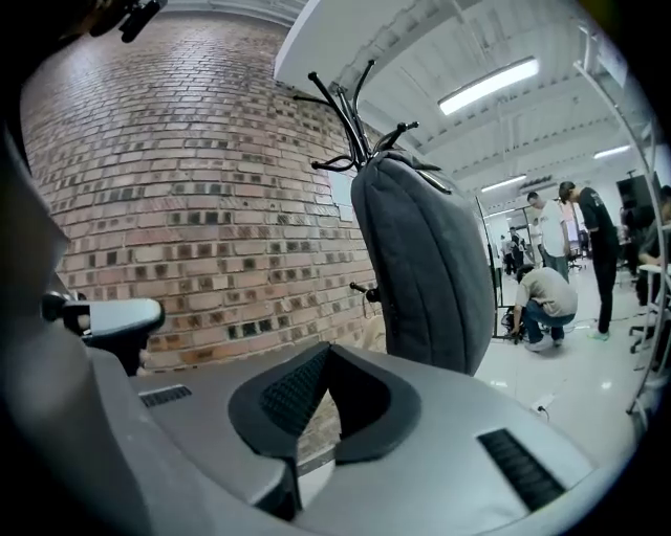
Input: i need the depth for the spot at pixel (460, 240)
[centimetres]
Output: about 16.6 centimetres
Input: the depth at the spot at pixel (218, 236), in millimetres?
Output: about 491 millimetres
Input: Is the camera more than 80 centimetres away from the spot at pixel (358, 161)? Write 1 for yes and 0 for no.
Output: 0
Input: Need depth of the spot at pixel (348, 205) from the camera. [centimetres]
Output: about 87.0 centimetres
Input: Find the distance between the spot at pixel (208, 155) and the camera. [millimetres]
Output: about 472 millimetres
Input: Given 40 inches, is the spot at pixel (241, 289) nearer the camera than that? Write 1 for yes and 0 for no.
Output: 1
